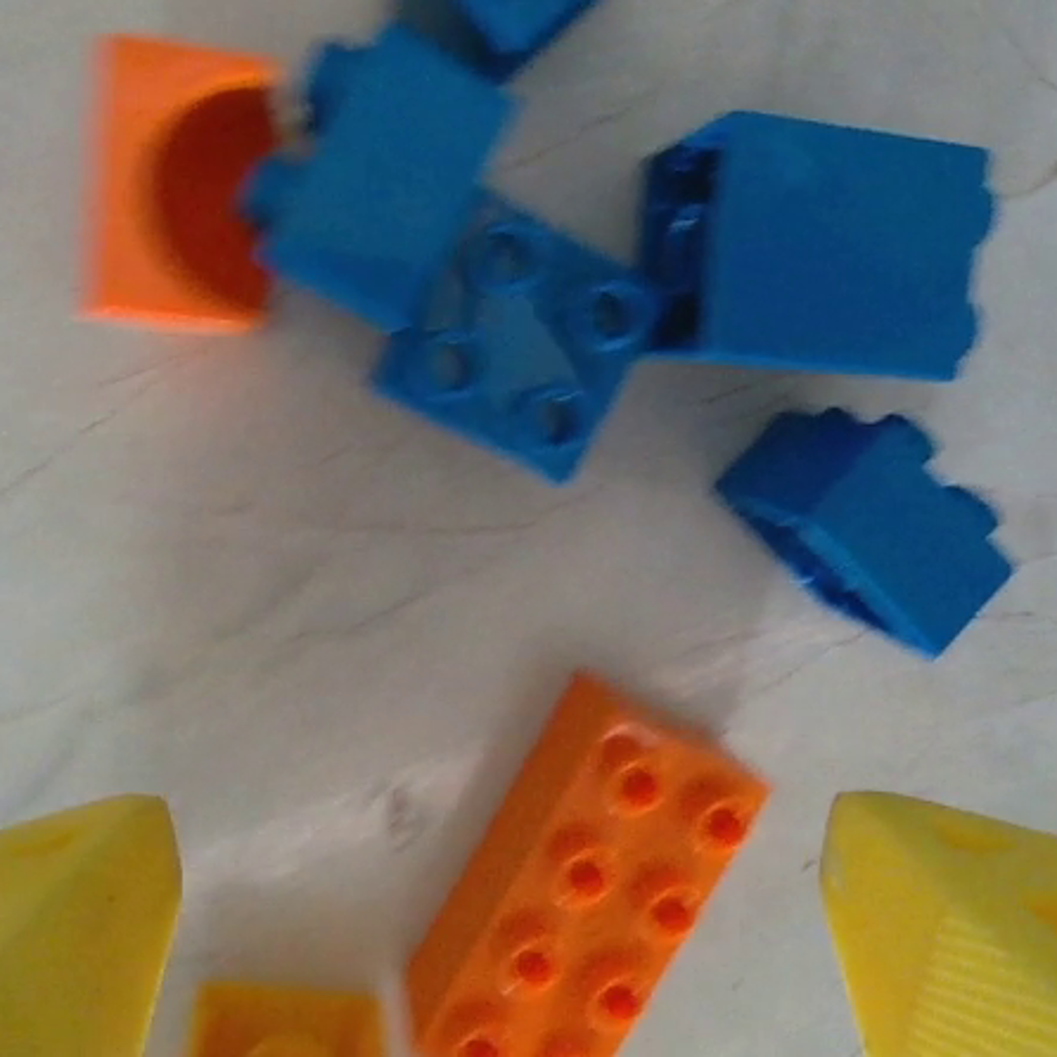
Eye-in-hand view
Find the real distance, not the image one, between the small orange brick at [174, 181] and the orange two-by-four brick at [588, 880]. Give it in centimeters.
Roughly 11.4 cm.

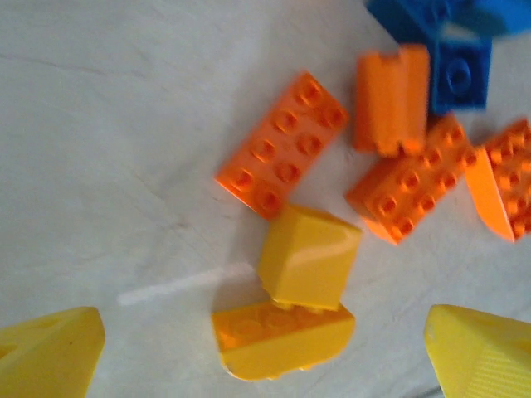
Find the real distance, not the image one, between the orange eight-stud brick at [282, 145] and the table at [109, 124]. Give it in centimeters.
Roughly 7.4 cm.

